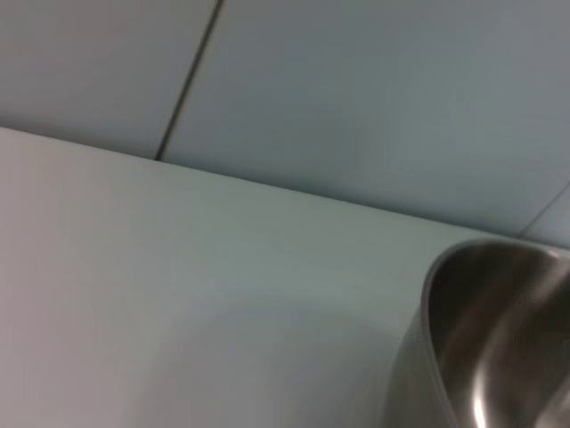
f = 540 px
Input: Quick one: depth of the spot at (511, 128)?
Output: It's roughly 457 mm from the lens.
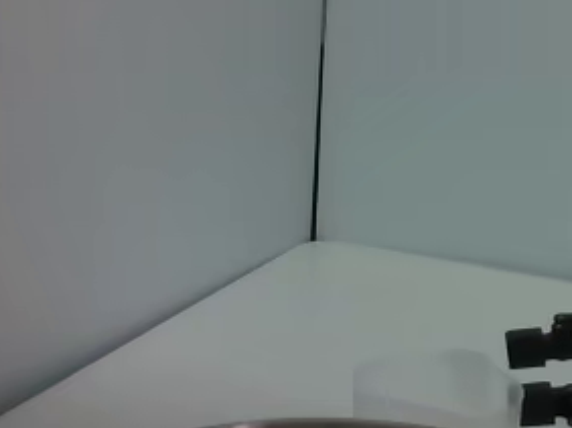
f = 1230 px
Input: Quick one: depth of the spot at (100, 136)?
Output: It's roughly 708 mm from the lens.
